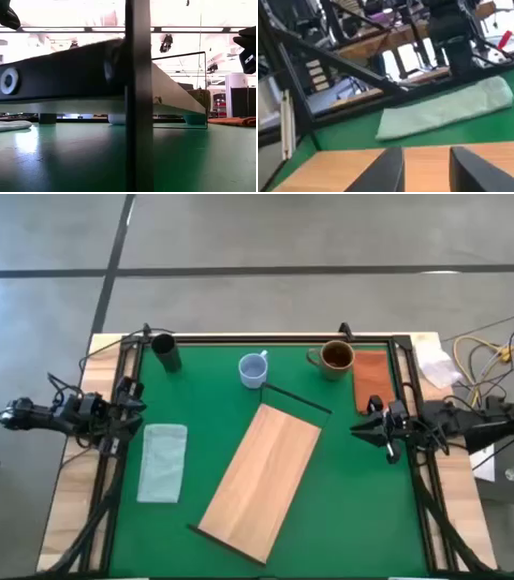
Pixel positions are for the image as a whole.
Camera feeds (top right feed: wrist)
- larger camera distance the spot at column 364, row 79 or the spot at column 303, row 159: spot at column 364, row 79
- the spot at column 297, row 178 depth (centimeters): 50.4
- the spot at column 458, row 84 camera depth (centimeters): 78.0
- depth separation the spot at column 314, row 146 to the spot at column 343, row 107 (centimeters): 12.5
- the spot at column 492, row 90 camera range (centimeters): 68.0
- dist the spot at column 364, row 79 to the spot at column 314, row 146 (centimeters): 19.4
